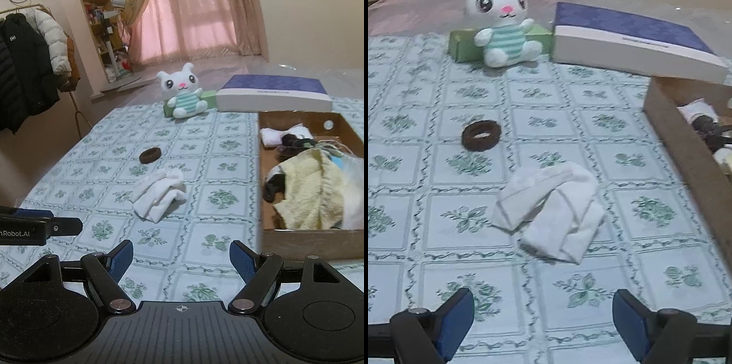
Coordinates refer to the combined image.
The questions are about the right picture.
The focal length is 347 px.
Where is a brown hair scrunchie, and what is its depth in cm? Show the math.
Pixel: (481, 134)
Edge pixels: (461, 135), (501, 135)
Span in pixels = 501 - 461 = 40 px
True span: about 4.9 cm
Depth = focal length * true span / span in pixels = 347 * 4.9 / 40 = 42.5 cm
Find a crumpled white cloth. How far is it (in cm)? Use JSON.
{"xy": [550, 212], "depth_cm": 31.6}
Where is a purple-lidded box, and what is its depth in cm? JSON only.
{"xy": [636, 40], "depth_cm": 60.1}
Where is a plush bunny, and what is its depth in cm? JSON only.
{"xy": [502, 24], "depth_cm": 52.4}
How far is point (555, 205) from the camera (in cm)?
31.8
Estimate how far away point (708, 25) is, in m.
1.05
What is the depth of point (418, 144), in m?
0.40
